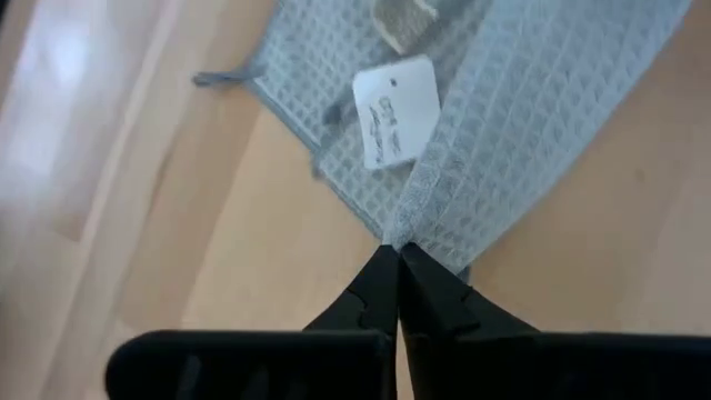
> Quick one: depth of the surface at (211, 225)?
8.2 in
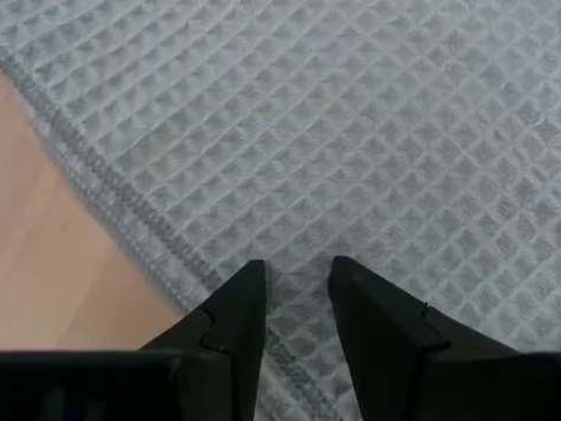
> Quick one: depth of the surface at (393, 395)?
2.7 in
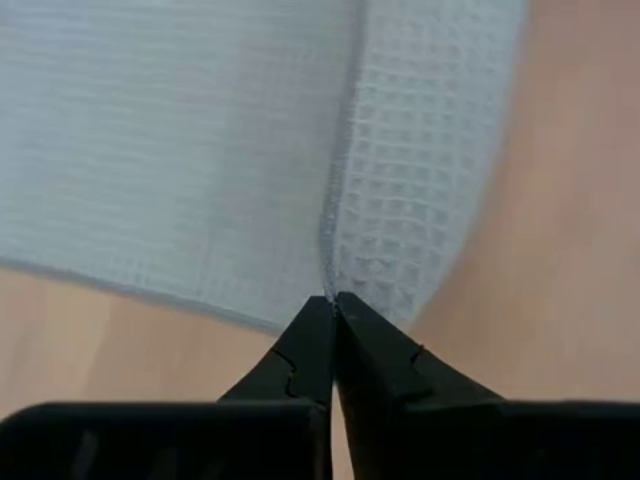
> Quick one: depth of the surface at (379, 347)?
3.0 in
